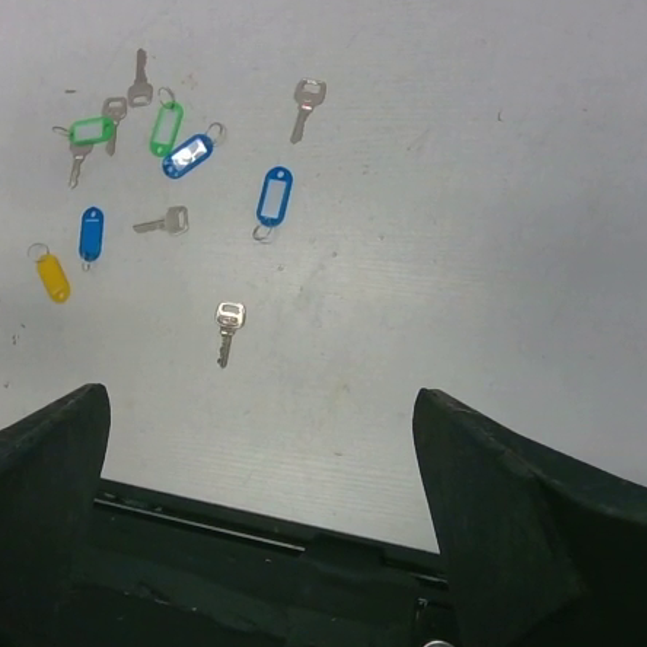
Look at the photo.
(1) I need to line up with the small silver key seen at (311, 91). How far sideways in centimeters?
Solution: Estimate: 3.5 cm right.
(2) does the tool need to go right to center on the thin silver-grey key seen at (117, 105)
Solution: No.
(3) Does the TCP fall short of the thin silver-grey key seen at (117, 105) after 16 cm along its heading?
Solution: Yes.
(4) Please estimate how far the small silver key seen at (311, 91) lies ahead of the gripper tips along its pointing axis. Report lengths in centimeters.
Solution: Around 35.4 cm to go.
